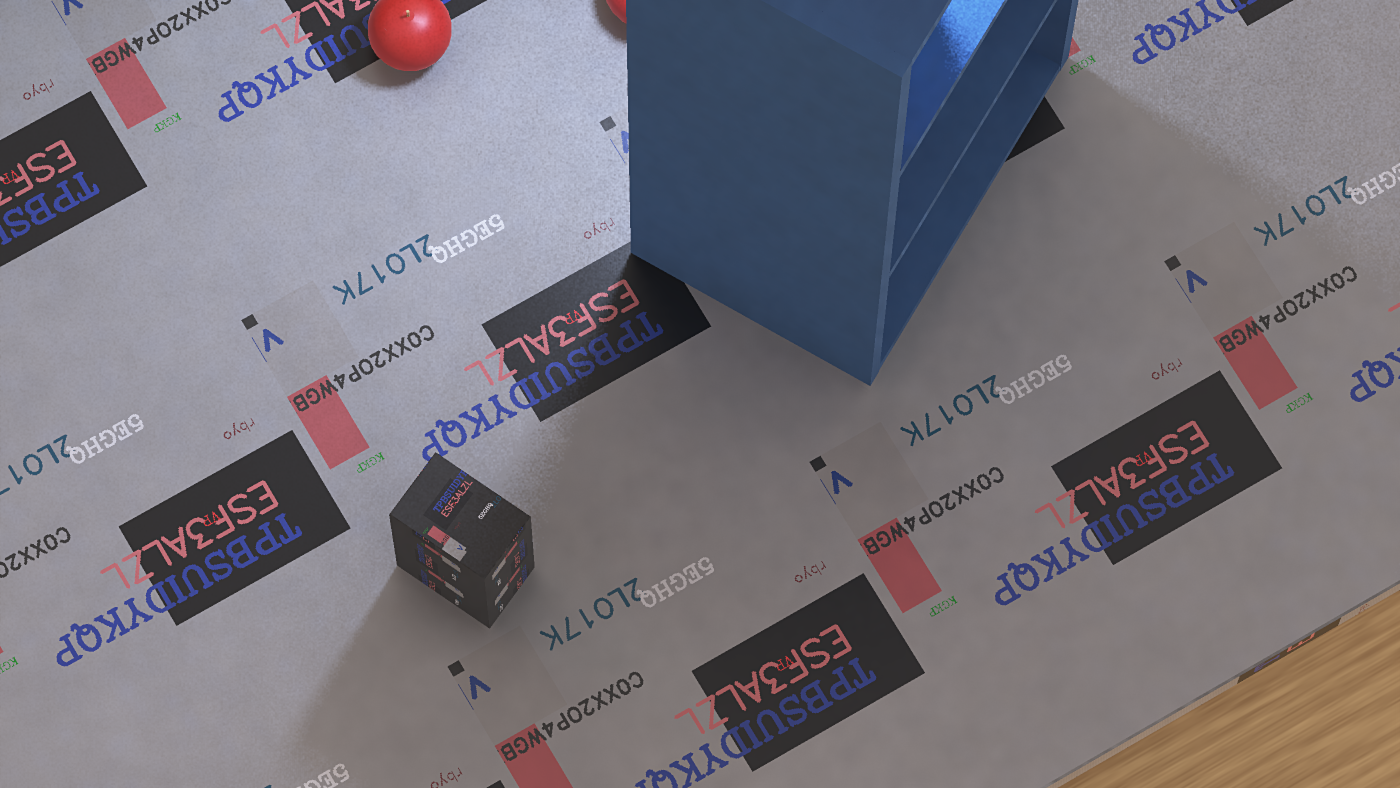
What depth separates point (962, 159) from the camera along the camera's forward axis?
5.16 m

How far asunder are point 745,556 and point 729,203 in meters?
0.33

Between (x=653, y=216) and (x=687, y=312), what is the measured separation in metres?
0.13

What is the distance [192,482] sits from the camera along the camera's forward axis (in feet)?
16.70

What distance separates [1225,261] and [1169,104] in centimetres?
14.0

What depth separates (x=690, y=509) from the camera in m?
5.09

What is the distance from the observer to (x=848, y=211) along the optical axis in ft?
15.57

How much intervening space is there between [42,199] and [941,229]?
72.5cm

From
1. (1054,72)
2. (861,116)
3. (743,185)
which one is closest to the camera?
(861,116)

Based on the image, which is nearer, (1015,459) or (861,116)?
(861,116)

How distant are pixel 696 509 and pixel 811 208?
386mm

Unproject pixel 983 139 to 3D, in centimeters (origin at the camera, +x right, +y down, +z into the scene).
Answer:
(22.9, -20.5, 516.2)

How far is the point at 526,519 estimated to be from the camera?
4.93 metres

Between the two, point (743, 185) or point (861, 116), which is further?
point (743, 185)

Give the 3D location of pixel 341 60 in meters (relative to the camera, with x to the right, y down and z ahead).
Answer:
(-0.291, -0.271, 5.195)

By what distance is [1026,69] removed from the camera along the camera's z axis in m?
5.18

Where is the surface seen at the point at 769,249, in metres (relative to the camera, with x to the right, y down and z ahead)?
(0.054, -0.112, 4.937)

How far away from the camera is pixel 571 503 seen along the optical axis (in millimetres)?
5087

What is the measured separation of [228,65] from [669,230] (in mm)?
415

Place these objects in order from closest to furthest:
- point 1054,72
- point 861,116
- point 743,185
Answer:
point 861,116
point 743,185
point 1054,72

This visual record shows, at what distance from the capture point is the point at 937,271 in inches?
202.26

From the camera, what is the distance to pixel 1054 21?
16.729 ft
